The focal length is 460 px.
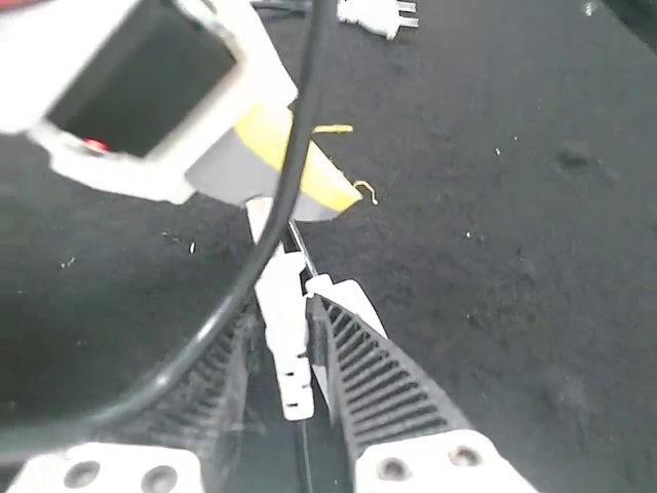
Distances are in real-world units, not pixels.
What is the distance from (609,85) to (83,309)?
14.11 inches

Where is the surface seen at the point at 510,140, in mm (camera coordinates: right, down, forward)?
(112, -59, 281)

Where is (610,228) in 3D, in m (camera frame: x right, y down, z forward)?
(0.166, -0.006, 0.272)

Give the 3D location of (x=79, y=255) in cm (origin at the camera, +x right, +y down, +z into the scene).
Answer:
(-9.9, 0.6, 19.0)

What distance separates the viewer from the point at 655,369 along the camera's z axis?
239 mm

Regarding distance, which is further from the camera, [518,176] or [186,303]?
[518,176]

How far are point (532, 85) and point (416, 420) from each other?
287 mm

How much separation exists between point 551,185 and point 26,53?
272 millimetres

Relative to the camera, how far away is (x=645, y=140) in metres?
0.32

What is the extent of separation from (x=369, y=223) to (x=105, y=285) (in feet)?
0.40

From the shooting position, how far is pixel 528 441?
0.678ft

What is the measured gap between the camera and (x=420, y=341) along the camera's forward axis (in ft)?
0.70

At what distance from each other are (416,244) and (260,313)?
0.419 feet

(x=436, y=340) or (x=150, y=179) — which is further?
(x=436, y=340)

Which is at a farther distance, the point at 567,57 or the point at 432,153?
the point at 567,57

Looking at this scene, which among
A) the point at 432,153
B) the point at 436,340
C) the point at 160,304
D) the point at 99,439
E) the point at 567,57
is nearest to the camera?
the point at 99,439

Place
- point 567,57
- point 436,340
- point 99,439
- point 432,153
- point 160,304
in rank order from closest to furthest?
point 99,439 → point 160,304 → point 436,340 → point 432,153 → point 567,57

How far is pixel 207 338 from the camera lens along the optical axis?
0.10 m

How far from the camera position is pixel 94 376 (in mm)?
174

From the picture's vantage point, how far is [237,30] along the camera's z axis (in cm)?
7.8

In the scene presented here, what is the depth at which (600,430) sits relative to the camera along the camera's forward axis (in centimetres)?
21.8

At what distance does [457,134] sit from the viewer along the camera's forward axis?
27.2 cm

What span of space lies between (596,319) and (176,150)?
23.7 cm
